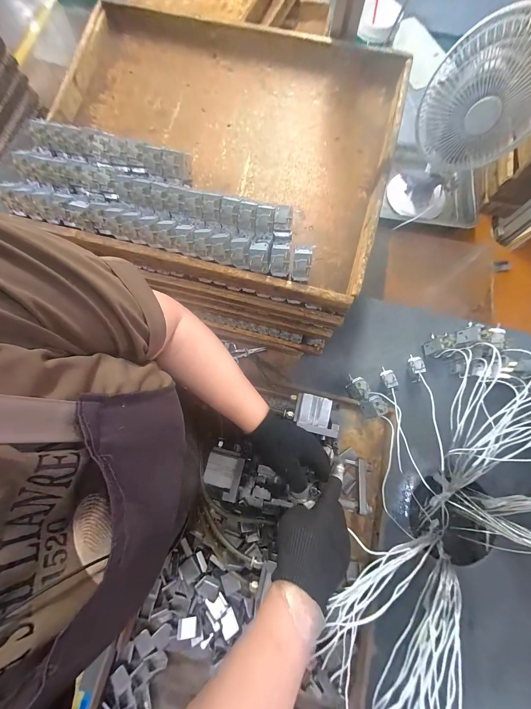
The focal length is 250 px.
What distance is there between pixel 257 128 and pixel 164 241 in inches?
10.15

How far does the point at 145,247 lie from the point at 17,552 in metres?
0.33

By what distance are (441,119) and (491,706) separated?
1.07 metres

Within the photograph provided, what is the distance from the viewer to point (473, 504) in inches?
19.02

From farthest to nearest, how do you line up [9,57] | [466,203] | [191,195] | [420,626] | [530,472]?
[9,57], [466,203], [530,472], [420,626], [191,195]

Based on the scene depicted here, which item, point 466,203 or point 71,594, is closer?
point 71,594

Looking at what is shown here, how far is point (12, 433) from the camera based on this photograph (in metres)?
0.15

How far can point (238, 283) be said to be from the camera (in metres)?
0.36

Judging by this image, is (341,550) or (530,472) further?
(530,472)

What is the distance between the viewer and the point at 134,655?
42.4 cm

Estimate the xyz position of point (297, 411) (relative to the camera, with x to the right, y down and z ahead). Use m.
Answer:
(0.057, 0.100, 0.436)

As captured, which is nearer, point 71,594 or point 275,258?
point 71,594

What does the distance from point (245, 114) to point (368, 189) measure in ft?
0.75

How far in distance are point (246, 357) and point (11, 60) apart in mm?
2200

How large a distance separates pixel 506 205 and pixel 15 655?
1.08 metres

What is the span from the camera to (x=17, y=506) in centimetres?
15.7

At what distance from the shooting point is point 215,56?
0.41 metres

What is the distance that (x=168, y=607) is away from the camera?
0.42 m

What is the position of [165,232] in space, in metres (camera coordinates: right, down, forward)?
(-0.125, -0.152, 0.323)

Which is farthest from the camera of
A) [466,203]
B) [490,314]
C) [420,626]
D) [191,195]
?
[466,203]

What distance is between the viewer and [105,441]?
0.626 ft

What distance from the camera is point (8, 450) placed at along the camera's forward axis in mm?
144

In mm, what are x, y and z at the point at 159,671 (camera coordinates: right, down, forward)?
(-178, 532, 405)
